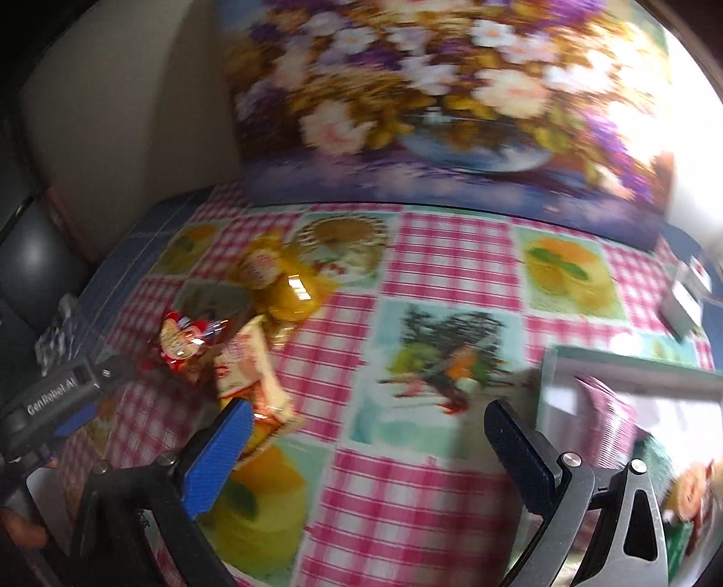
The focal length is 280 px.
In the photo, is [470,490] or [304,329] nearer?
[470,490]

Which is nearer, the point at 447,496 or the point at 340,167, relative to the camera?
the point at 447,496

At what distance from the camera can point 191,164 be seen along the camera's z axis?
0.448 metres

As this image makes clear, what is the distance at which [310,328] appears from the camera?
0.227 meters

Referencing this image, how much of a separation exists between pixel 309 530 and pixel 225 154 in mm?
583

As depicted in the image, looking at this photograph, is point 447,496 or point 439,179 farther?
point 439,179

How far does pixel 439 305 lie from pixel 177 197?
0.644 metres

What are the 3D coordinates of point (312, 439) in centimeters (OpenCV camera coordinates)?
(-3.7, 8.2, 17.4)

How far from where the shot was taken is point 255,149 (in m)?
0.306

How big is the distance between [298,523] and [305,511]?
0.035 ft

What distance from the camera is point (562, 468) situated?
0.057 m

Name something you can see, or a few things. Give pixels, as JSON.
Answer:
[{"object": "tray", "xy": [632, 361]}]

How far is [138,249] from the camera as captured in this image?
0.401m

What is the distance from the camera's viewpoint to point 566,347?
0.149m

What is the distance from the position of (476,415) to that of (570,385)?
77 millimetres

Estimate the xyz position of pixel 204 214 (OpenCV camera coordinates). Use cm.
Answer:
(-28.2, -17.9, 40.0)

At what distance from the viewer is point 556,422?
0.148m

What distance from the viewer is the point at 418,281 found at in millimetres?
238
